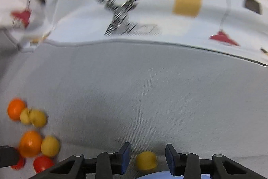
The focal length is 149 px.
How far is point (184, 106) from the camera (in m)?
0.21
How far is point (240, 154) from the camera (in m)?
0.17
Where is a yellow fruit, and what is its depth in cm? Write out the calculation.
Pixel: (146, 160)
Edge pixels: (135, 163), (157, 161)
Span in the image = sqrt((157 - 135)**2 + (163 - 161)**2) = 22 px
True span ~ 2.5 cm
Distance = focal length * true span / span in the image = 149 * 2.5 / 22 = 16.9 cm
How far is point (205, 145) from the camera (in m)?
0.18
